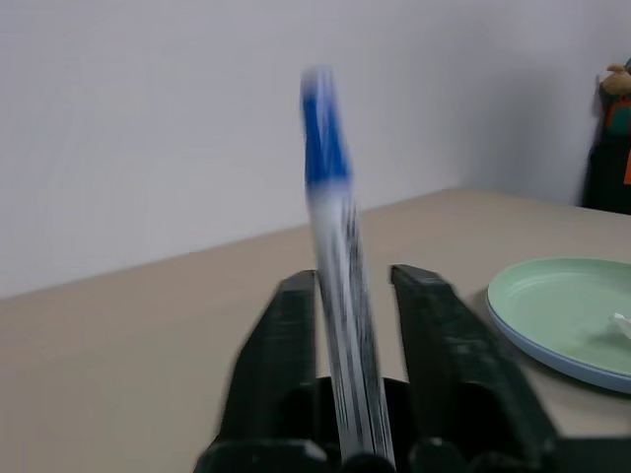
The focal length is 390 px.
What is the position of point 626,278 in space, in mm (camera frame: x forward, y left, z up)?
(406, -329, -41)

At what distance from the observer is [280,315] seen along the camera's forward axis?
8.3cm

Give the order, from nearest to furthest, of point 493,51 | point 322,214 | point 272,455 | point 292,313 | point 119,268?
point 272,455
point 292,313
point 322,214
point 119,268
point 493,51

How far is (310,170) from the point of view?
110mm

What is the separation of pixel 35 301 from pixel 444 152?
790 millimetres

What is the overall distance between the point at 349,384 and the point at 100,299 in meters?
0.440

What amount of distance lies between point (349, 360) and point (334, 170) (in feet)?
0.168

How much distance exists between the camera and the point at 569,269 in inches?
17.11

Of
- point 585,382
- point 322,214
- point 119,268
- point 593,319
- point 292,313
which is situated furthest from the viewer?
point 119,268

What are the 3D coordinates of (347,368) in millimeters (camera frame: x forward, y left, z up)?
(104, -9, -34)

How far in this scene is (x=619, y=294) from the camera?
1.262 ft

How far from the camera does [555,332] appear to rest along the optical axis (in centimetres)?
33.3

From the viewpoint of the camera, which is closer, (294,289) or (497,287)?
(294,289)

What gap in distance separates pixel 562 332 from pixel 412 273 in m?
0.307

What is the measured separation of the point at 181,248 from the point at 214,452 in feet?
1.859

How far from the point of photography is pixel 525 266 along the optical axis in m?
0.429

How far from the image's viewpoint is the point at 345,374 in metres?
0.104

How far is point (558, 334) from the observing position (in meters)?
0.331

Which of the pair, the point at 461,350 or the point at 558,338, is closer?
the point at 461,350

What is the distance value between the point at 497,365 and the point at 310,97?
90 millimetres

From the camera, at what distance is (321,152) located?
11.2 centimetres

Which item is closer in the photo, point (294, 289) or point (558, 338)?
point (294, 289)

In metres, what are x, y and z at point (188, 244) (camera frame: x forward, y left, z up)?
(0.595, 0.192, -0.008)
